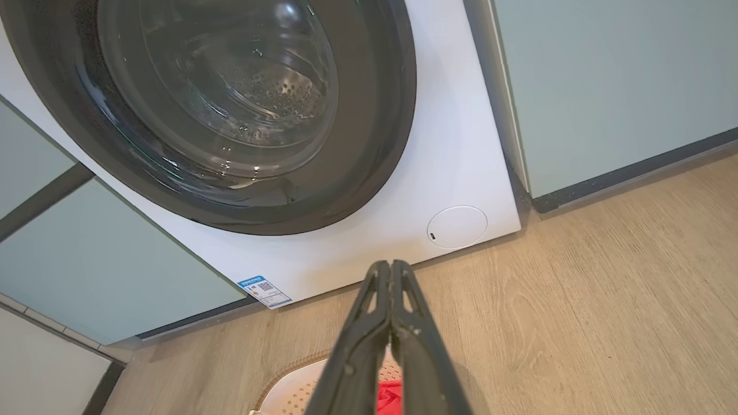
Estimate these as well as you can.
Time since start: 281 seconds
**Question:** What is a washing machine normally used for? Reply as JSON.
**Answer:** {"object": "washing machine", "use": "washing clothes"}

**Question:** What's the camera's distance to the surface at (554,85)? Answer in centimeters.
**Answer:** 42.9 centimeters

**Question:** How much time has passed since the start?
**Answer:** 281 seconds

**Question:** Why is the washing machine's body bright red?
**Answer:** It isn't; the body is white.

**Question:** From the camera's point of view, is the surface at (531,372) or the surface at (382,212) farther away?
**Answer:** The surface at (382,212)

**Question:** Are the camera and the surface at (253,116) separated by more than 110 centimeters? (Y/N)
**Answer:** N

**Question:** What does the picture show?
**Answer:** A gripper points toward a white front-loading washing machine set between pale blue-green cabinets, with a light basket holding something red on the wood-look floor.

